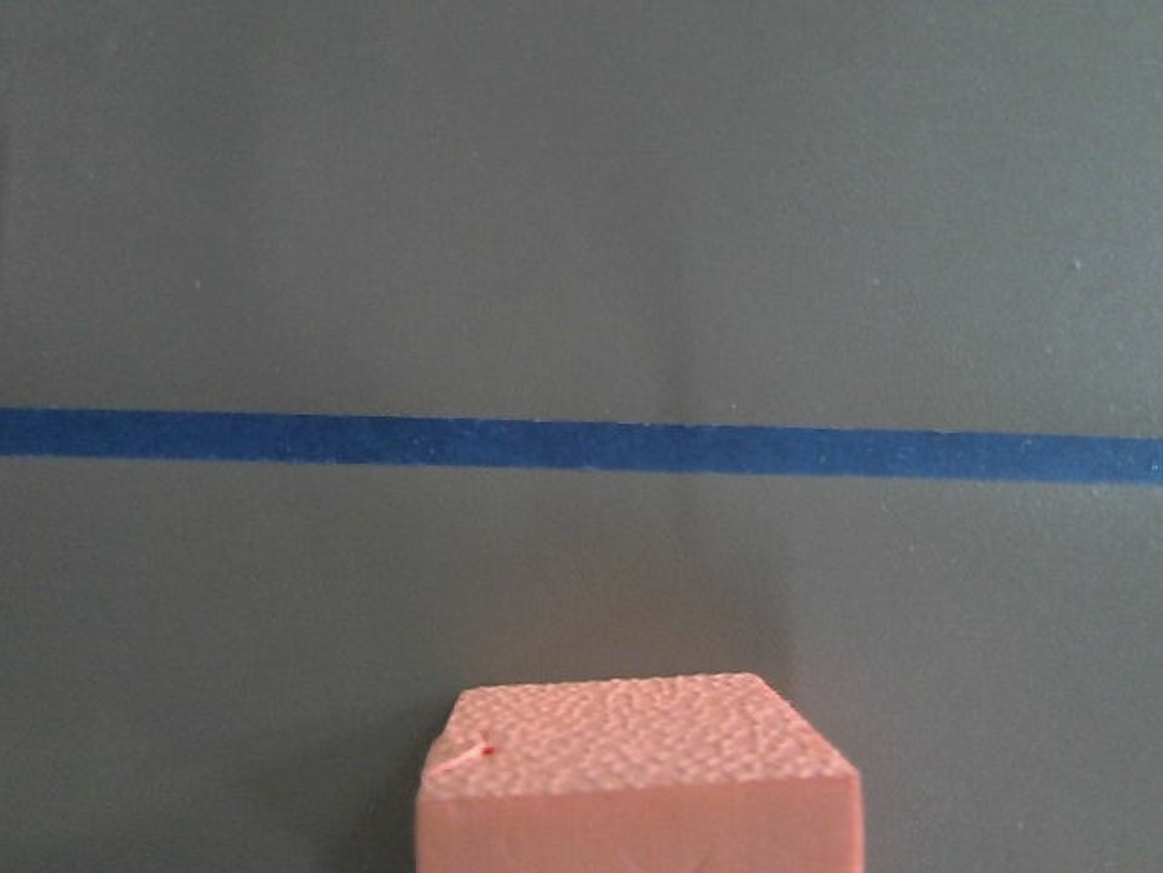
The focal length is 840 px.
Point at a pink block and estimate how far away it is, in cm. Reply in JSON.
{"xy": [684, 773], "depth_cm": 11.6}
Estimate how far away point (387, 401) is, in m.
0.173
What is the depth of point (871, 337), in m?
0.177
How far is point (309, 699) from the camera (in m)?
0.170
